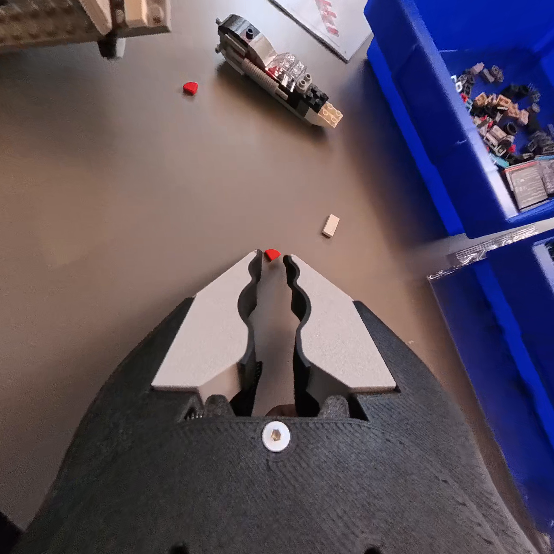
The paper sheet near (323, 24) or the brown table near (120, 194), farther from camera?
The paper sheet.
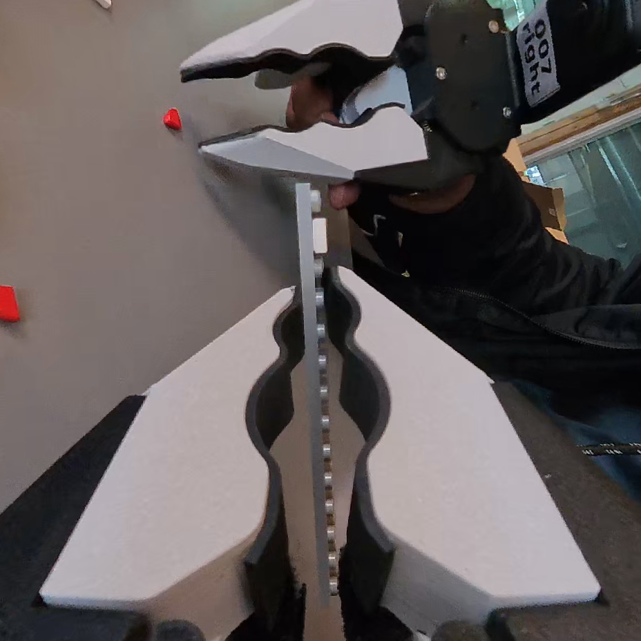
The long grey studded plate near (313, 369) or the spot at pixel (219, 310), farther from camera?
The spot at pixel (219, 310).
